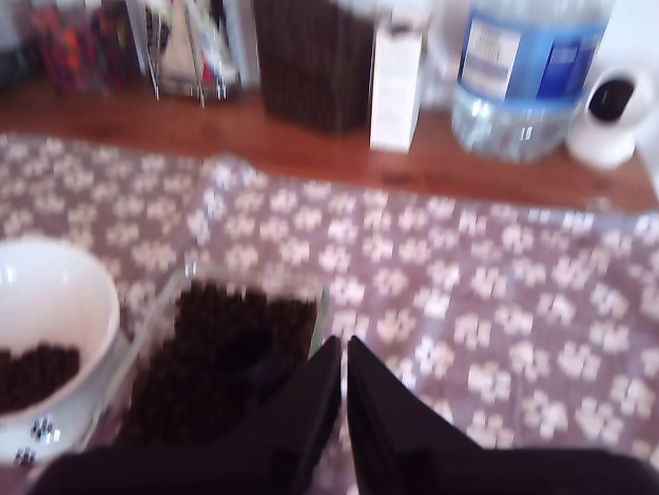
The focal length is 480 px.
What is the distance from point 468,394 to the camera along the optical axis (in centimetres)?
35.0

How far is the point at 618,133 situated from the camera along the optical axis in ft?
1.883

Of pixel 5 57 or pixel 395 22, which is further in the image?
pixel 5 57

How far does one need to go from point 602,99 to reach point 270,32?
0.416 meters

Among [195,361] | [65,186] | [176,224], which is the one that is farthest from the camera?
[65,186]

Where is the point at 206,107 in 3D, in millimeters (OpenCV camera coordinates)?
(-185, -211, 723)

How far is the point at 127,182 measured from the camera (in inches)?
22.02

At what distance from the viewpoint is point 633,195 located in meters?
0.554

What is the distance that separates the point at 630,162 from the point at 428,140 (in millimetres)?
256

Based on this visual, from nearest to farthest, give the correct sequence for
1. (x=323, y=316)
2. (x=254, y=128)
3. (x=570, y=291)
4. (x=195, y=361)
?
1. (x=195, y=361)
2. (x=323, y=316)
3. (x=570, y=291)
4. (x=254, y=128)

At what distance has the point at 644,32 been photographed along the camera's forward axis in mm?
575

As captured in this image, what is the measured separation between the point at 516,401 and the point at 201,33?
0.613 m

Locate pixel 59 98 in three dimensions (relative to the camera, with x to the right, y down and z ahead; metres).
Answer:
(-0.412, -0.227, 0.739)

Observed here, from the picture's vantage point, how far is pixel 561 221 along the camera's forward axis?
1.658 feet

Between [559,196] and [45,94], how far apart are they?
75.3 centimetres

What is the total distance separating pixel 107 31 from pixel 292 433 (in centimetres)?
79.3

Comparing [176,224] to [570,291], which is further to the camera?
[176,224]

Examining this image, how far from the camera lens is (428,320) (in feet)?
1.323

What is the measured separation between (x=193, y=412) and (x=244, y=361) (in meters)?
0.042

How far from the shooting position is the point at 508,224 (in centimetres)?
50.4

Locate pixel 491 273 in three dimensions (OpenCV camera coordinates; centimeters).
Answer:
(15.3, 2.5, 44.8)

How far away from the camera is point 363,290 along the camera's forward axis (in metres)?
0.430
